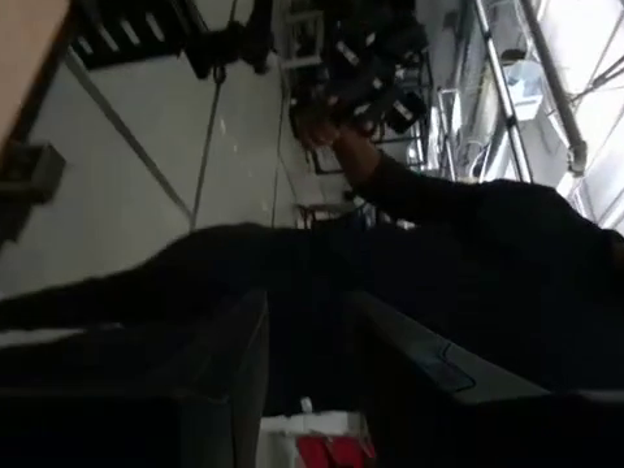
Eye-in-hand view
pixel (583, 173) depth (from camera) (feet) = 9.9
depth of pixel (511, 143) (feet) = 12.4
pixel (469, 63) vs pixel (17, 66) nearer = pixel (17, 66)
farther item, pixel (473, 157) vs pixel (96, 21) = pixel (473, 157)
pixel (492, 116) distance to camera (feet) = 13.9
